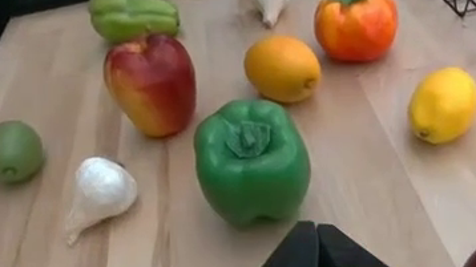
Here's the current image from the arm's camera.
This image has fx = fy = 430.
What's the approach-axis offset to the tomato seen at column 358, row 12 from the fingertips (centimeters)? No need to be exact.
33 cm
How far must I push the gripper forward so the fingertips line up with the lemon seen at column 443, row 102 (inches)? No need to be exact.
9 in
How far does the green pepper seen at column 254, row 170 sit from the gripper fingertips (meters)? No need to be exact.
0.16 m
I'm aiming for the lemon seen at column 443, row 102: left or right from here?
right
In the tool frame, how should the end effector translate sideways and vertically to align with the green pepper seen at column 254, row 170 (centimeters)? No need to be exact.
left: 3 cm, down: 4 cm
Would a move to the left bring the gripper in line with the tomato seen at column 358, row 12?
nope
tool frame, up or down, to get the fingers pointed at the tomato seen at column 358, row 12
up
